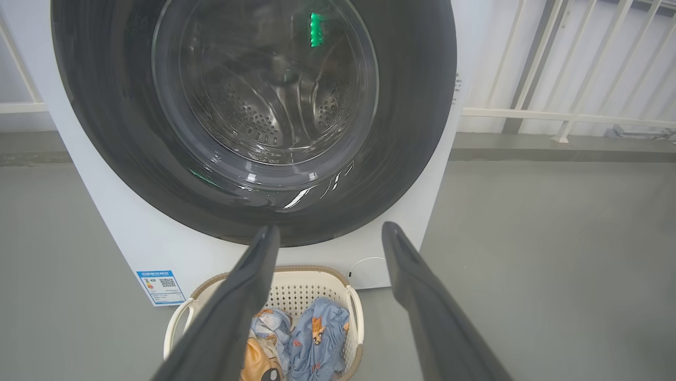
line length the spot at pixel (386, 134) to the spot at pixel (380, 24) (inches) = 5.0
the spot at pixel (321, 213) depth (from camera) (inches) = 14.8
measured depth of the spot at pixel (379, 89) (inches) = 12.9
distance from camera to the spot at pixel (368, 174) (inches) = 14.2
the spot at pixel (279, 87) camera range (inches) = 14.2
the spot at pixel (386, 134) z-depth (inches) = 13.5
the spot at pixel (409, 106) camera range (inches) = 12.6
